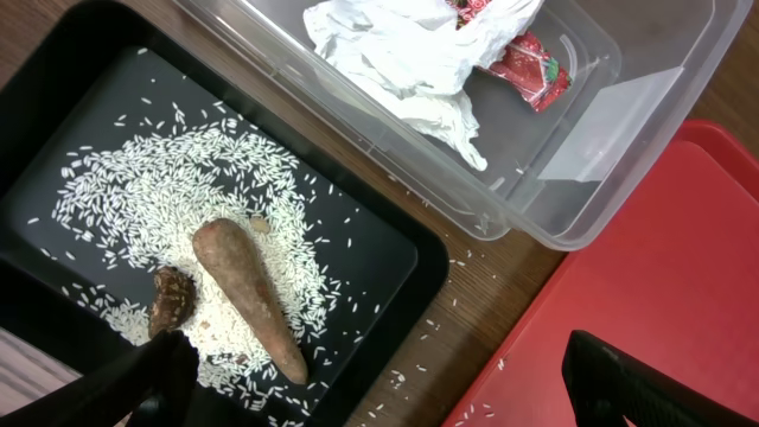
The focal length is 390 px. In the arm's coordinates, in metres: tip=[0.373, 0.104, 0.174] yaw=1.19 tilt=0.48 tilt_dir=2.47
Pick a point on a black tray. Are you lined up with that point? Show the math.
Black tray: at (82, 96)
Spot straight below the gripper: (342, 261)
Offset right in the picture ≈ -0.170 m
Offset up in the picture ≈ 0.109 m
Picture right, in the arm's axes = (cos(yaw), sin(yaw)) = (cos(1.19), sin(1.19)) = (0.372, 0.928)
Picture up, in the arm's axes = (-sin(yaw), cos(yaw)) = (-0.928, 0.372)
Move = offset right * picture right + offset up * picture up = -0.170 * (0.372, 0.928) + 0.109 * (-0.928, 0.372) = (-0.164, -0.117) m
Target = tip + move = (0.373, 0.104) + (-0.164, -0.117) = (0.209, -0.013) m
Length of the move = sqrt((-0.164)^2 + (-0.117)^2) = 0.201 m
Lined up (within 0.02 m)? 0.201 >= 0.02, so no
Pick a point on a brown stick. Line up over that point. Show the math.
Brown stick: at (253, 300)
Spot straight below the gripper: (342, 261)
Offset right in the picture ≈ -0.056 m
Offset up in the picture ≈ -0.021 m
Picture right, in the arm's axes = (cos(yaw), sin(yaw)) = (cos(1.19), sin(1.19)) = (0.372, 0.928)
Picture up, in the arm's axes = (-sin(yaw), cos(yaw)) = (-0.928, 0.372)
Move = offset right * picture right + offset up * picture up = -0.056 * (0.372, 0.928) + (-0.021) * (-0.928, 0.372) = (-0.001, -0.060) m
Target = tip + move = (0.373, 0.104) + (-0.001, -0.060) = (0.372, 0.044) m
Length of the move = sqrt((-0.001)^2 + (-0.060)^2) = 0.060 m
Already lined up (within 0.02 m)? 0.060 >= 0.02, so no
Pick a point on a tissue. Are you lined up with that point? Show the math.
Tissue: at (391, 53)
Spot straight below the gripper: (342, 261)
Offset right in the picture ≈ 0.030 m
Offset up in the picture ≈ 0.139 m
Picture right, in the arm's axes = (cos(yaw), sin(yaw)) = (cos(1.19), sin(1.19)) = (0.372, 0.928)
Picture up, in the arm's axes = (-sin(yaw), cos(yaw)) = (-0.928, 0.372)
Move = offset right * picture right + offset up * picture up = 0.030 * (0.372, 0.928) + 0.139 * (-0.928, 0.372) = (-0.118, 0.080) m
Target = tip + move = (0.373, 0.104) + (-0.118, 0.080) = (0.255, 0.184) m
Length of the move = sqrt((-0.118)^2 + 0.080^2) = 0.143 m
Lined up (within 0.02 m)? 0.143 >= 0.02, so no
